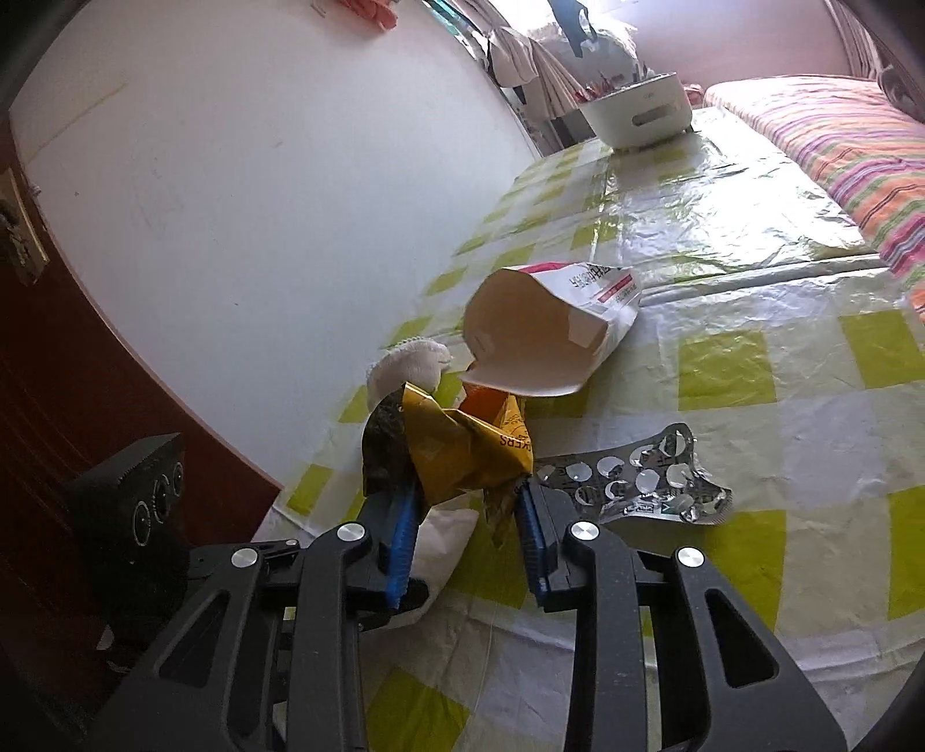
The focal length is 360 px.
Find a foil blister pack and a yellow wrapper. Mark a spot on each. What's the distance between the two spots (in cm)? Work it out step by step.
Foil blister pack: at (657, 479), depth ≈ 12.6 cm
Yellow wrapper: at (480, 448), depth ≈ 10.1 cm
Difference across the image ≈ 7.7 cm
Depth difference = 12.6 − 10.1 = 2.5 cm
Straight-line distance = √(difference across the image² + depth difference²) = √(7.7² + 2.5²) = 8.1 cm
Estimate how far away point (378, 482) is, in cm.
10.6
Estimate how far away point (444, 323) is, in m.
0.399
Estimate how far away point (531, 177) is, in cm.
72.5
